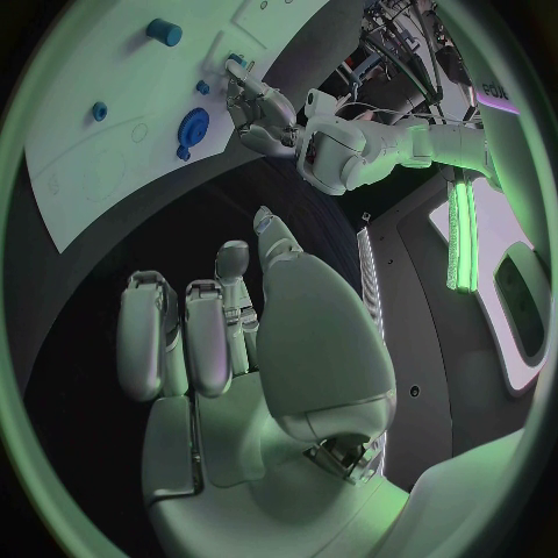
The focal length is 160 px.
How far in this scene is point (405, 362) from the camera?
41.14 inches

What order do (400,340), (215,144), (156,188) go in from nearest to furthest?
(156,188)
(215,144)
(400,340)

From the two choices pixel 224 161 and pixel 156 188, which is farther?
pixel 224 161

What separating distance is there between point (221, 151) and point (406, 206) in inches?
121.00

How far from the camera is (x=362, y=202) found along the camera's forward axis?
2.59 meters

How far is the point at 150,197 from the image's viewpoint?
0.790 ft

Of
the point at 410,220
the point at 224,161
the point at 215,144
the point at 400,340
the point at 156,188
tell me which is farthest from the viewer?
the point at 410,220

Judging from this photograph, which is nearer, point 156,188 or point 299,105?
point 156,188

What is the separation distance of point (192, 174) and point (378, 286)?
6.908ft

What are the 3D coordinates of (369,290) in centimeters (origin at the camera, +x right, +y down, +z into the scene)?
(124.0, 11.4, 183.0)

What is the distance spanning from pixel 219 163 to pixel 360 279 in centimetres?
218.3

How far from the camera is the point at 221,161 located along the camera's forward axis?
1.342 feet

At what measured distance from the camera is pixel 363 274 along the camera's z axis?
2057mm

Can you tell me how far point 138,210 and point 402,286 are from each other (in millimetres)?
2154

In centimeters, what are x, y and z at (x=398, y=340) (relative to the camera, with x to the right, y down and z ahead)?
(121.1, 47.7, 120.7)

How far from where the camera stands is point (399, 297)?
56.52 inches

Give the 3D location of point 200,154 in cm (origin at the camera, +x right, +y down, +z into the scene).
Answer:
(-16.3, -22.2, 28.3)

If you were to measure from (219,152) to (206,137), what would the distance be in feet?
0.31

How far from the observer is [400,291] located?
146.0 centimetres

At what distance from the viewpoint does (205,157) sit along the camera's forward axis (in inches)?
12.20

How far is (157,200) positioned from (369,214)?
329.2 centimetres

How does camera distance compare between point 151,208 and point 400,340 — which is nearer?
point 151,208

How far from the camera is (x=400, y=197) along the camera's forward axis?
218.9cm
